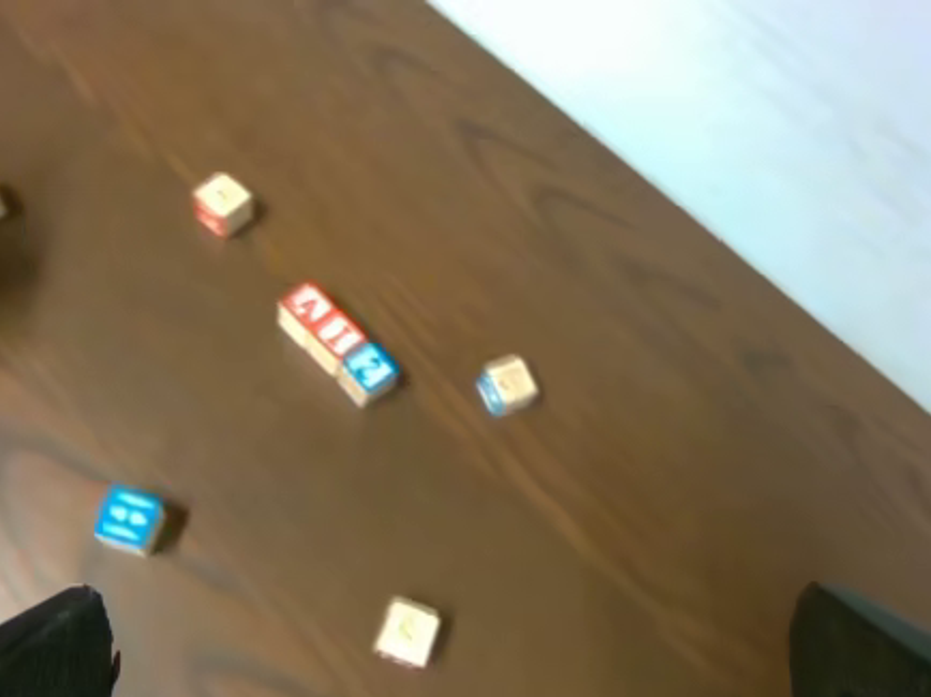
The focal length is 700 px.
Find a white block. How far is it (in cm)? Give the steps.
Pixel: (410, 629)
Edges: (398, 662), (418, 605)
Size in pixels = √((418 - 398)² + (662 - 605)²) = 60 px
Actual size ≈ 3.5 cm
Distance from the camera = focal length · actual size / size in pixels = 700 · 3.5 / 60 = 40.8 cm
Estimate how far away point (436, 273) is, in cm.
57.6
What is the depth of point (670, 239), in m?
0.653
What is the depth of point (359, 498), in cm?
48.5
